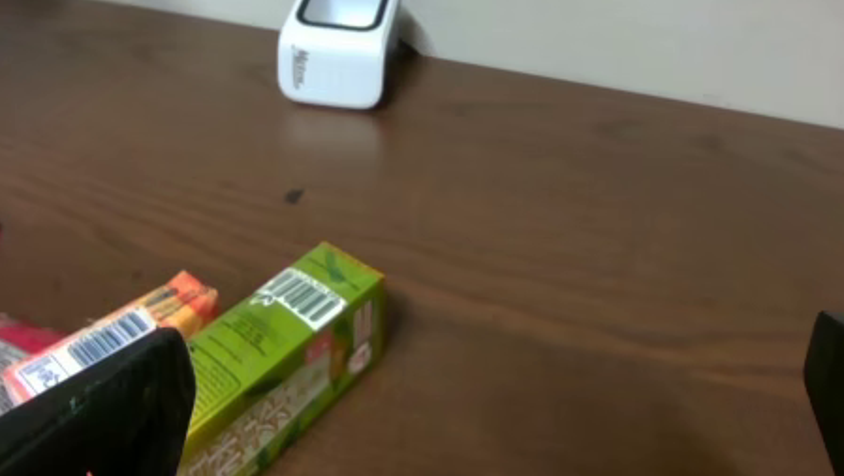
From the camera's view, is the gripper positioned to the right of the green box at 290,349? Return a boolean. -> True
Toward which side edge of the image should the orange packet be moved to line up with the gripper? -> Right
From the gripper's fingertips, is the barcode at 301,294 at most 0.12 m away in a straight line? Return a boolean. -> False
